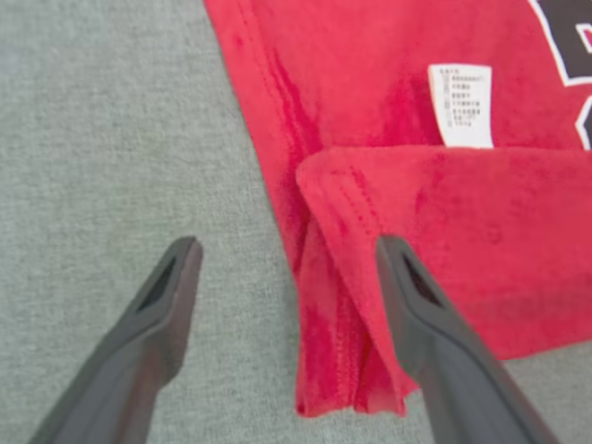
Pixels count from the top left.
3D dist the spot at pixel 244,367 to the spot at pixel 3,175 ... 101 millimeters
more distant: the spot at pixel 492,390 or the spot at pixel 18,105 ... the spot at pixel 18,105
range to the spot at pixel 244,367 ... 140 millimeters
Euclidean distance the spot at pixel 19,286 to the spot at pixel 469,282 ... 145 millimeters
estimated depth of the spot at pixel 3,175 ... 137 millimeters
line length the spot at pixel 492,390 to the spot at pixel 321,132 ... 105 millimeters
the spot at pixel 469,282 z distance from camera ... 145 millimeters
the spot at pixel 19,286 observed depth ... 133 millimeters
